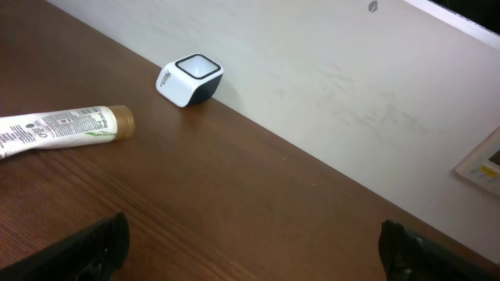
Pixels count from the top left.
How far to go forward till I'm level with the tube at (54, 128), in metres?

0.182 meters

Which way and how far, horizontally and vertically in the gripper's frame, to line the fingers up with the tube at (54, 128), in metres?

0.213 meters to the left and 0.032 meters down

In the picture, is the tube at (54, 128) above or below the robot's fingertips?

above

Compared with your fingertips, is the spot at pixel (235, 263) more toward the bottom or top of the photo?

bottom

